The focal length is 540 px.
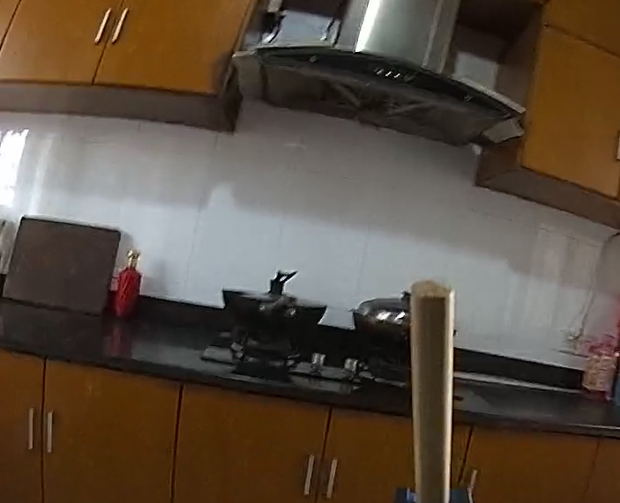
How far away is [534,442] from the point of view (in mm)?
1344

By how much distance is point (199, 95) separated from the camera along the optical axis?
1563 mm

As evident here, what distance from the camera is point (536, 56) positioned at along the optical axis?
1622 millimetres

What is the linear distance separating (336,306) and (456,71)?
101.6cm

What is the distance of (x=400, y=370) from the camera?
5.193 ft

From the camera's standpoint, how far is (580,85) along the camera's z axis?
1.62m

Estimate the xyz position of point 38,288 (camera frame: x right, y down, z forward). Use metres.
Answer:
(-0.989, 0.079, 1.791)

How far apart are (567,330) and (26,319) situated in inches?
77.33

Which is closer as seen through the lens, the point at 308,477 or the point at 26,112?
the point at 308,477

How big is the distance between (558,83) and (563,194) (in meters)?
0.40

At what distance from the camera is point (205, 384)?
4.307ft

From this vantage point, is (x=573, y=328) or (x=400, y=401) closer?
(x=400, y=401)

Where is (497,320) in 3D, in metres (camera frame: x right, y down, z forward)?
(0.703, 0.249, 1.941)

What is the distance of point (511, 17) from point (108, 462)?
1.96 m

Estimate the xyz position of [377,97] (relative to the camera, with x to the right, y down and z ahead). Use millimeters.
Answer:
(194, -494, 1672)

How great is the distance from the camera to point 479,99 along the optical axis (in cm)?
152.4

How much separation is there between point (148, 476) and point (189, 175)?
3.434 ft

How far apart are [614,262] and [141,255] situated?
1841 mm

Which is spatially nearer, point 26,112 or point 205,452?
point 205,452

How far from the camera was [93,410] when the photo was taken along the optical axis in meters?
1.29

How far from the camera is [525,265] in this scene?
1960 mm
